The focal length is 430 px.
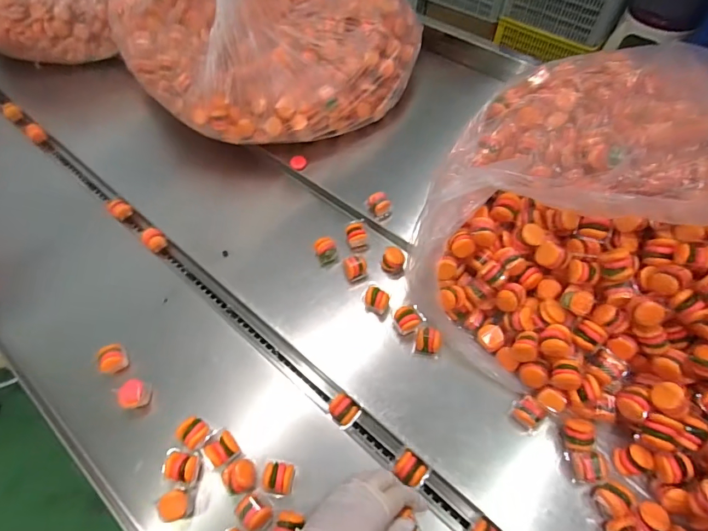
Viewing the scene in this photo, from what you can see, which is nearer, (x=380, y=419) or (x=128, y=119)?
(x=380, y=419)

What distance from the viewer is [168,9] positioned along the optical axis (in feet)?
2.340

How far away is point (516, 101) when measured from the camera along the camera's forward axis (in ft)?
1.928

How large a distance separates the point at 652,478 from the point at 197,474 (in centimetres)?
50.5

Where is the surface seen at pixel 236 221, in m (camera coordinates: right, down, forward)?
(-0.241, -0.088, 0.860)

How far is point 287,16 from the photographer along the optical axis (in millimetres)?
710

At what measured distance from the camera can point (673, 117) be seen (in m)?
0.519

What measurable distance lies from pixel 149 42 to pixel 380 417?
2.261ft

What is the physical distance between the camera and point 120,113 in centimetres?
103.5

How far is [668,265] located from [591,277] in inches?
3.04

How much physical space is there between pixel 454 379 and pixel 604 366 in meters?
0.170

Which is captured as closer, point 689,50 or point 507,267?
point 507,267

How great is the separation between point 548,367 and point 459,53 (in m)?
0.728

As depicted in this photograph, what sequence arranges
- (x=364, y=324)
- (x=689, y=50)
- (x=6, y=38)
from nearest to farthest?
1. (x=364, y=324)
2. (x=689, y=50)
3. (x=6, y=38)

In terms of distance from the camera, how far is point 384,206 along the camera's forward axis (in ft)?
2.186

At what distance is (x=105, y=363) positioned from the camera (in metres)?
0.536

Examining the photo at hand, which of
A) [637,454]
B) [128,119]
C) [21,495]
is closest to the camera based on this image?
[637,454]

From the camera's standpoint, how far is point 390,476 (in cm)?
46.0

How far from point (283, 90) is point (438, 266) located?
15.49 inches

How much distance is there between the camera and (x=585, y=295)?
50.8cm

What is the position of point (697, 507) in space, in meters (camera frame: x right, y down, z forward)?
(0.341, 0.242, 0.438)

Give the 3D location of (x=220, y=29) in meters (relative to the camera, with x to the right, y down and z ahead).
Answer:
(-0.207, -0.364, 0.650)

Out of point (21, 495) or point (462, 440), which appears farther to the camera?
point (21, 495)
